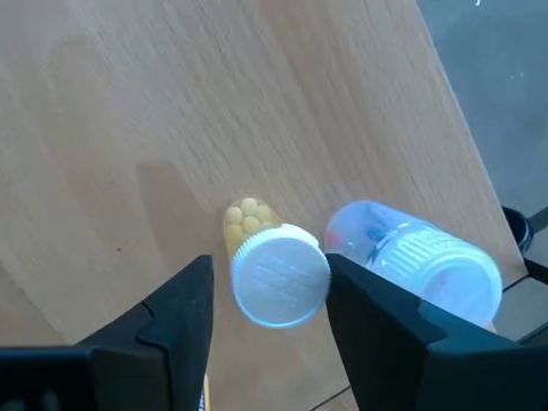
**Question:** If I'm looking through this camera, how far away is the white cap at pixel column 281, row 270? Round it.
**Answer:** Roughly 4 in.

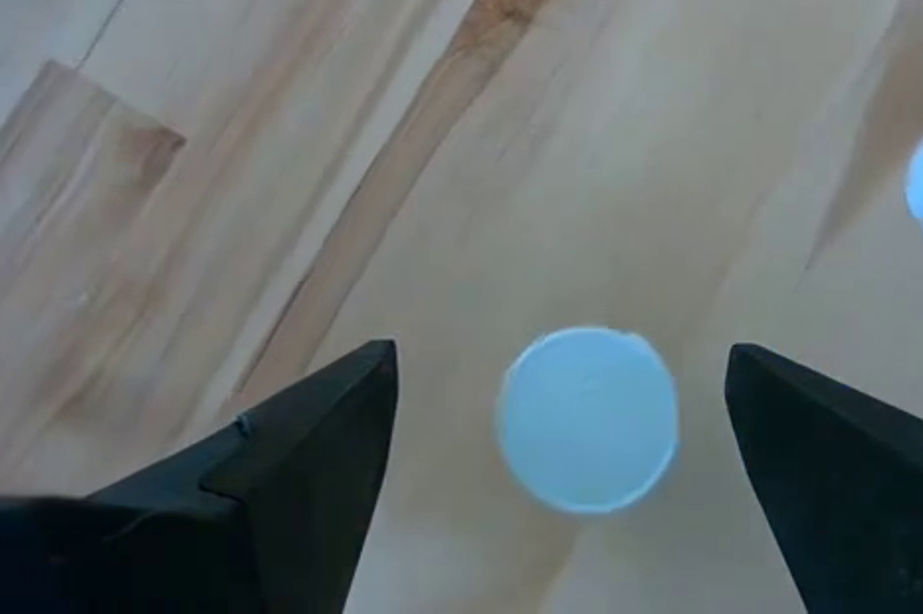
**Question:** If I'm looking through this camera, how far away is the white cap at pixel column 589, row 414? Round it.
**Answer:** Roughly 4 in.

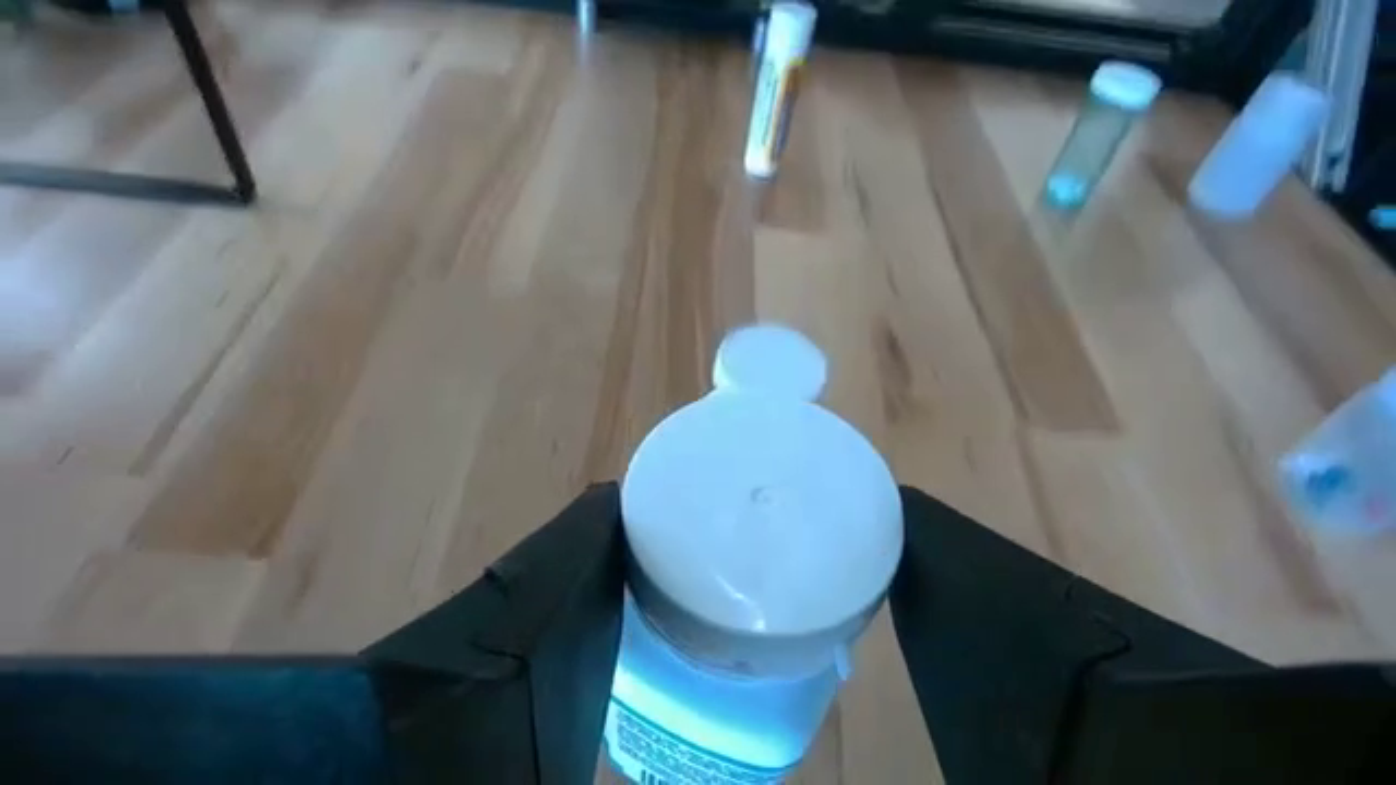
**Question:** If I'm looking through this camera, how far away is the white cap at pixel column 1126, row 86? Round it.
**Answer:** Roughly 12 in.

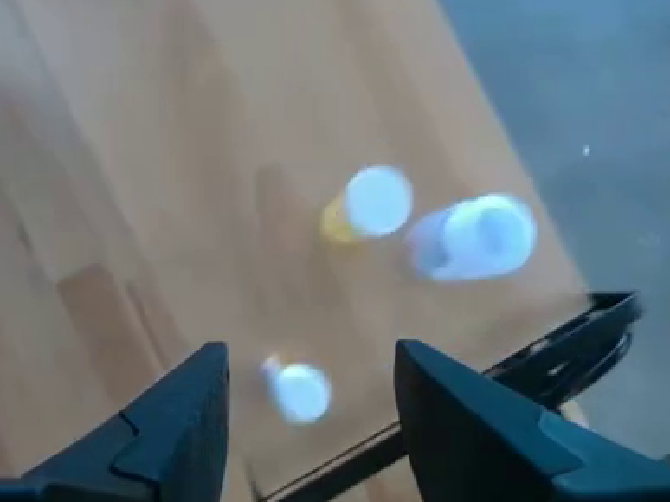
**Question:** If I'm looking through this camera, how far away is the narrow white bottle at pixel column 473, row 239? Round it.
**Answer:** Roughly 9 in.

